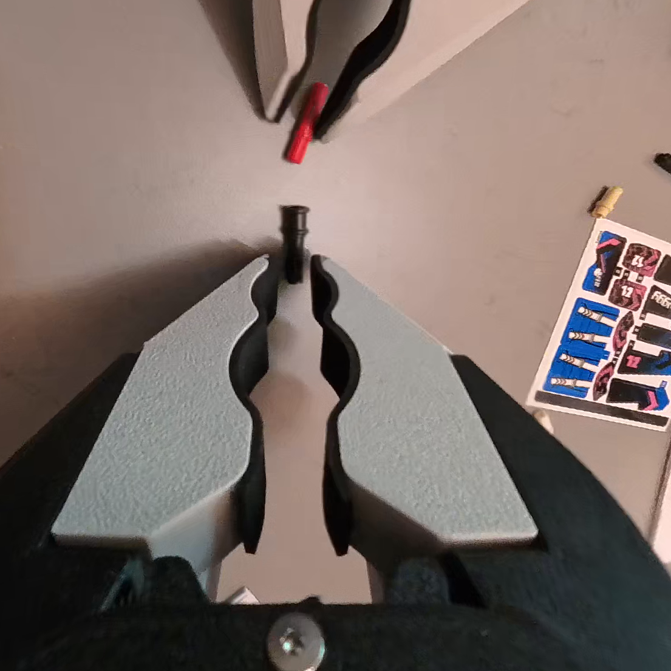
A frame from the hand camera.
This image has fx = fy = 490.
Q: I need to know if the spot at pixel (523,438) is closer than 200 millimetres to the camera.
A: Yes
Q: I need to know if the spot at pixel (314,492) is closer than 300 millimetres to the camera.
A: Yes
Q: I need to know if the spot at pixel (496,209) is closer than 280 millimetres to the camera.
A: Yes
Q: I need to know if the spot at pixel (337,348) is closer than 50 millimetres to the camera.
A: No
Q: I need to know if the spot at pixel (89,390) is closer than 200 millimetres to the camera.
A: Yes
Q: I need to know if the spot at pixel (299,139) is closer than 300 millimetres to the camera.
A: Yes
